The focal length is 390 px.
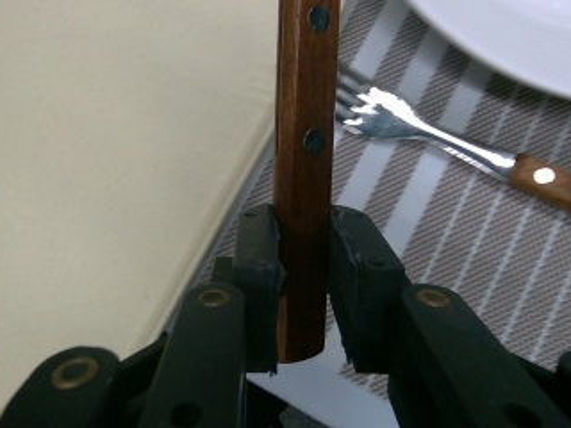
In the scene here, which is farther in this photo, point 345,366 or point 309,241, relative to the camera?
point 345,366

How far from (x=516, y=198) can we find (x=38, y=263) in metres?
0.204

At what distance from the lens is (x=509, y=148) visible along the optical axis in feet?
0.552

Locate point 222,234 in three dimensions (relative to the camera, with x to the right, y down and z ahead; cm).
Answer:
(-2.7, 0.9, 16.1)

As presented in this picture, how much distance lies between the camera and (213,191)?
16.3 centimetres

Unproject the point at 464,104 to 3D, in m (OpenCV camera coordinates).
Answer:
(0.077, -0.047, 0.170)

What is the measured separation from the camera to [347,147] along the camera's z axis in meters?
0.168

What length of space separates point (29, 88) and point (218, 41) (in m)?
0.088

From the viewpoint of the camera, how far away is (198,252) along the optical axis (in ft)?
0.521

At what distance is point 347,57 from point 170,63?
7.9 centimetres

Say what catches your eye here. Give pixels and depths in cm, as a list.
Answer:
- striped placemat (514, 268): 16.2 cm
- fork (461, 152): 16.6 cm
- brown wooden handle (304, 134): 8.1 cm

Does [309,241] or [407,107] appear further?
[407,107]

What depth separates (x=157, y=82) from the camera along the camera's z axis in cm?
16.9

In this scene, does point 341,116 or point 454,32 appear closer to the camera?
point 454,32

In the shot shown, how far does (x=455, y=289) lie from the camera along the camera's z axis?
0.161 meters

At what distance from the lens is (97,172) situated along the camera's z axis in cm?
16.4

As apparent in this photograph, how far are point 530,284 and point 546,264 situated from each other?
1.1cm

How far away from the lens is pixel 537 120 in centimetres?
17.0
